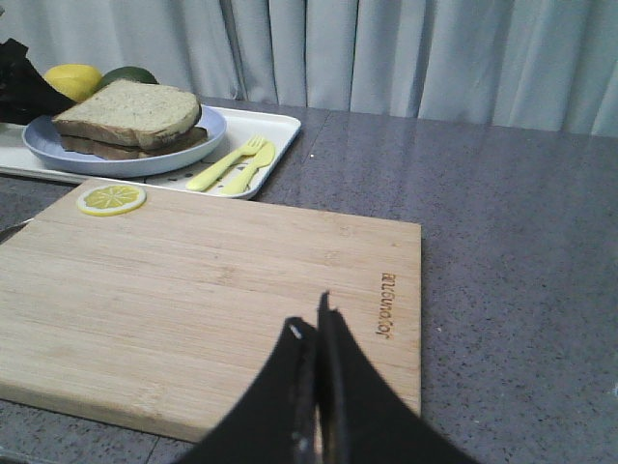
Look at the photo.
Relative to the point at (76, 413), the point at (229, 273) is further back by 9.3cm.
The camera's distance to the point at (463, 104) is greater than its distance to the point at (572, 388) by 43.4cm.
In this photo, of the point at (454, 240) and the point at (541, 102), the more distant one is the point at (541, 102).
